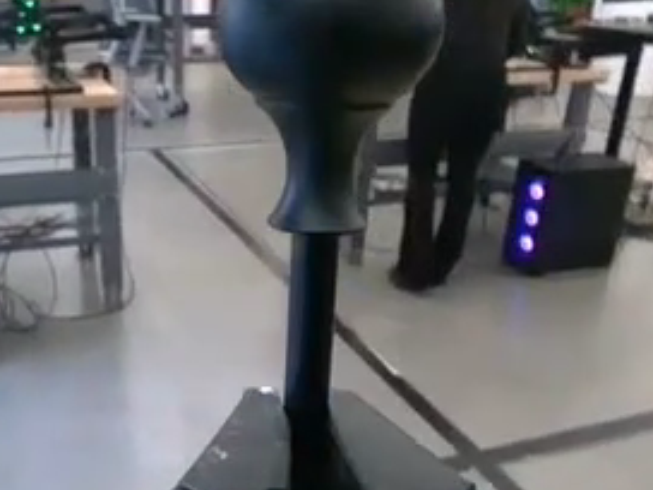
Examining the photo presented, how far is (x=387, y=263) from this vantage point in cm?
359.9

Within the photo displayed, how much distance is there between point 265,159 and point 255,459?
494.1 centimetres

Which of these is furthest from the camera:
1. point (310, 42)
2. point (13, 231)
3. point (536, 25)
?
point (536, 25)

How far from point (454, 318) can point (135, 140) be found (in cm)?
294.3

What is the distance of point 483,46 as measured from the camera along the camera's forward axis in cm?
291.5

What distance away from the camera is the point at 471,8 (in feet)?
9.37

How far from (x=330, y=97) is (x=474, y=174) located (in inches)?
126.80

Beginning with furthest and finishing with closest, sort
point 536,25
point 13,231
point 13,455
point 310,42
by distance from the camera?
point 536,25 → point 13,231 → point 13,455 → point 310,42

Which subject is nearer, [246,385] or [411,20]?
[411,20]

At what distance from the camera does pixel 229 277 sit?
334.3cm

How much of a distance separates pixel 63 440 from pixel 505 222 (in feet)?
8.17

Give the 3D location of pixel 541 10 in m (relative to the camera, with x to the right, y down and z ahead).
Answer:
(0.895, -0.987, 3.531)

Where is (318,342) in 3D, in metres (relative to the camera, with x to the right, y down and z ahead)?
(-0.001, 0.012, 0.093)

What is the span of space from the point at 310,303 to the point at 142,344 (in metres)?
2.76

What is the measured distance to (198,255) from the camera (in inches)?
139.63

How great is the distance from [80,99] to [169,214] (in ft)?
4.77

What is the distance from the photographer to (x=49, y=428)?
2224 millimetres

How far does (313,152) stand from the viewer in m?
0.09

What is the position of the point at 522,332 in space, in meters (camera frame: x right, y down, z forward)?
(0.731, 0.338, 3.056)

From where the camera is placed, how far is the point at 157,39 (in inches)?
220.66

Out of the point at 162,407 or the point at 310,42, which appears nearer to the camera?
the point at 310,42

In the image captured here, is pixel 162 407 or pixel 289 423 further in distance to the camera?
pixel 162 407

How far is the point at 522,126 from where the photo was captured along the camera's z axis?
391.9 cm
